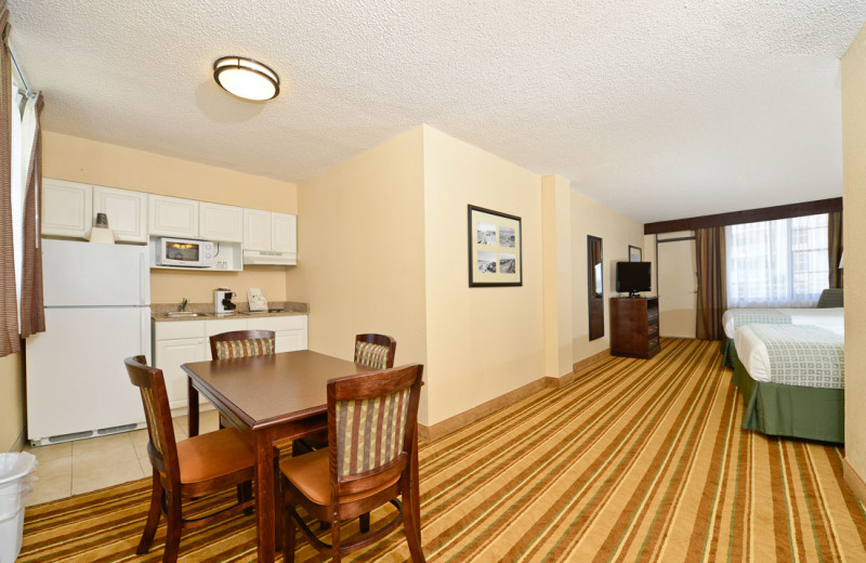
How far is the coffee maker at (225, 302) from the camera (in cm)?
407.8
